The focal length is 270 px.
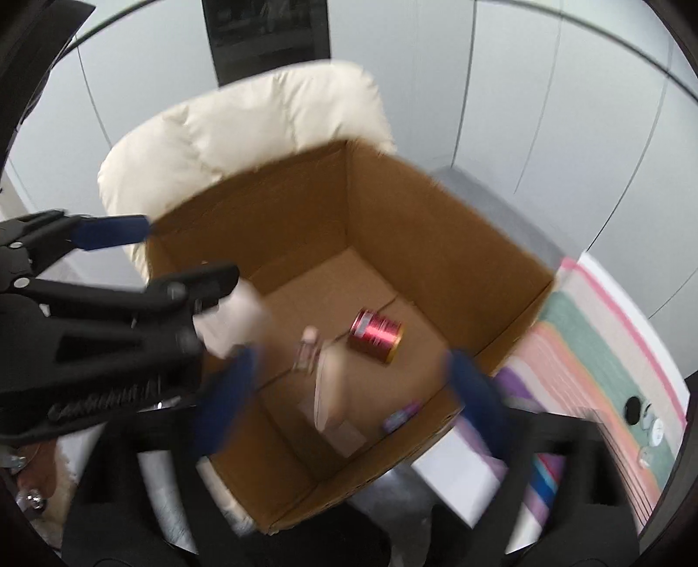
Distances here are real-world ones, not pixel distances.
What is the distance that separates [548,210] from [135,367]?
1.392 m

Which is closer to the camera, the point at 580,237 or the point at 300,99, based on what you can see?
the point at 300,99

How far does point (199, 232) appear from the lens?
281 mm

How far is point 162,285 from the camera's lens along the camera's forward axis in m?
0.076

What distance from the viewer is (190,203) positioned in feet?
0.810

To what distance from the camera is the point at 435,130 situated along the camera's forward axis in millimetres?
1145

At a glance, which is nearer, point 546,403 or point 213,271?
point 213,271

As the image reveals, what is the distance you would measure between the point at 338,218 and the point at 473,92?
119.0 cm

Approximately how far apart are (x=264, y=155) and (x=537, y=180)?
1.177 metres

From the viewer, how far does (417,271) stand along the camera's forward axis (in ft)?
1.146

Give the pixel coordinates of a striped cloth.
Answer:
(611, 349)

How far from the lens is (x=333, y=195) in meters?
0.377

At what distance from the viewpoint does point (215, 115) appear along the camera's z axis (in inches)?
13.01

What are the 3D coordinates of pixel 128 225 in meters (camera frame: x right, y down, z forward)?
(-0.135, -0.030, 0.120)

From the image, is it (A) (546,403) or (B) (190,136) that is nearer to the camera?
(A) (546,403)

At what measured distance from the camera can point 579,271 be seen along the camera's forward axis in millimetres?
387

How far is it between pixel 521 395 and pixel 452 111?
131.8 centimetres

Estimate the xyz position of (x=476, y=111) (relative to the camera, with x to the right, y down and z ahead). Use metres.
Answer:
(0.634, -0.825, 1.065)
